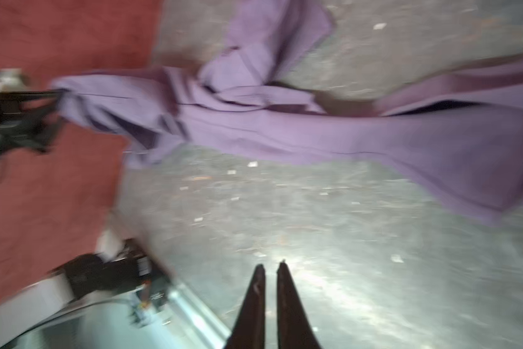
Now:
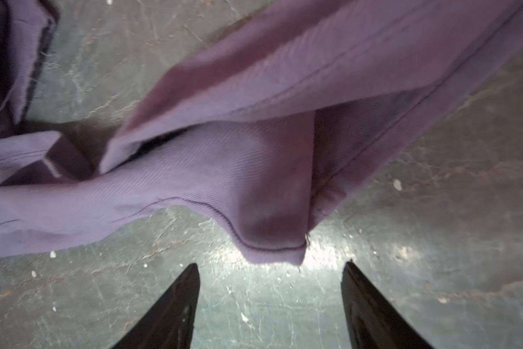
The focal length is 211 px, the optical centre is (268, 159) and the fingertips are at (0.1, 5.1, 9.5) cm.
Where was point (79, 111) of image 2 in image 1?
[321, 85]
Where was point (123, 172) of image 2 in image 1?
[396, 119]
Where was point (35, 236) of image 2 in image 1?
[257, 146]
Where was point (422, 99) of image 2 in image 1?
out of view
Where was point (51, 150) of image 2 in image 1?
[311, 99]
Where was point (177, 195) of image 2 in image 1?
[388, 153]
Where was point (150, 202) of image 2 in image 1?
[367, 150]
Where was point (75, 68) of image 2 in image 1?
[331, 59]
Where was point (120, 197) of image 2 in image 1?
[371, 135]
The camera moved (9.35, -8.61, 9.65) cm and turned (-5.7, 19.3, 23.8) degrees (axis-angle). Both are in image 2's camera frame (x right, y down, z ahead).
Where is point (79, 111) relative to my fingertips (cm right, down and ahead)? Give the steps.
Same point in image 1: (321, 85)
Lens distortion: small
With the camera's turn undone = (321, 85) rotated by (5.7, -19.3, -23.8) degrees = (211, 60)
Disparity in x = 211 - 79 = 132 px
Pixels from centre = 211 - 268 = -57 px
Depth = (focal length * move right - pixels from centre * move ahead) / disparity = (211 * 9.35 - (-57) * 9.65) / 132 = (1972.85 - (-550.05)) / 132 = 2522.9 / 132 = 19.1 cm
Right of the camera ≈ -17.1 cm
Down from the camera ≈ -4.0 cm
Offset = (right, down, depth) - fingertips = (-17.1, -4.0, 19.1) - (0.1, 5.1, 9.5) = (-17.2, -9.1, 9.6) cm
Would closing now pinch that exact spot? no
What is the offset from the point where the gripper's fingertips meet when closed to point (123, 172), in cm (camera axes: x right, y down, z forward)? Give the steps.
Same point in image 1: (396, 119)
Lens distortion: small
With the camera's turn undone = (396, 119) rotated by (5.7, -19.3, -23.8) degrees = (289, 72)
Disparity in x = 289 - 123 = 166 px
Pixels from centre = 289 - 268 = 21 px
Depth = (focal length * move right - pixels from centre * move ahead) / disparity = (211 * 9.35 - 21 * 9.65) / 166 = (1972.85 - 202.65) / 166 = 1770.2 / 166 = 10.7 cm
Right of the camera = (x - centre x) * depth / focal length = (123 - 268) * 10.7 / 211 = -7.4 cm
Down from the camera = (y - centre y) * depth / focal length = (172 - 159) * 10.7 / 211 = 0.7 cm
Offset = (right, down, depth) - fingertips = (-7.4, 0.7, 10.7) - (0.1, 5.1, 9.5) = (-7.5, -4.4, 1.2) cm
Would closing now pinch that exact spot? no
